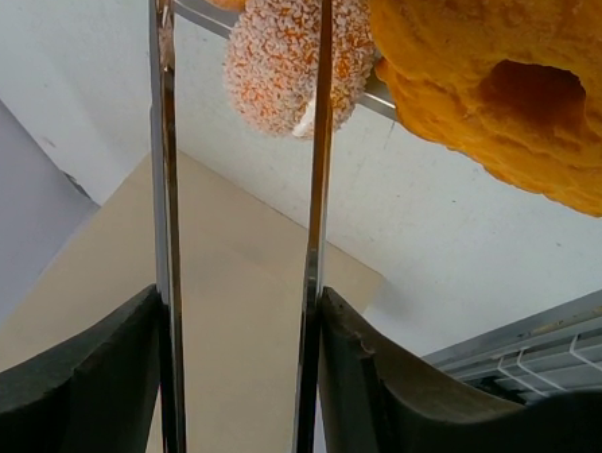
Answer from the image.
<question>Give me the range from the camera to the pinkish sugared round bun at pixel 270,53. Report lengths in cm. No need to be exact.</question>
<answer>21 centimetres, roughly.</answer>
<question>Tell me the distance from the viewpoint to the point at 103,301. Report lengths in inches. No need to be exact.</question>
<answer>Around 19 inches.</answer>
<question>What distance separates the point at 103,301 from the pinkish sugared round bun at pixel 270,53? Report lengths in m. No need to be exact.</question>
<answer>Around 0.34 metres.</answer>
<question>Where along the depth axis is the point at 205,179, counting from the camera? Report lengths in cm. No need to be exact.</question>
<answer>Roughly 53 centimetres.</answer>
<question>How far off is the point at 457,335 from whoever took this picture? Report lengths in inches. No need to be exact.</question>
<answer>Somewhere near 22 inches.</answer>
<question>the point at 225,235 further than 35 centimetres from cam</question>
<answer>Yes</answer>
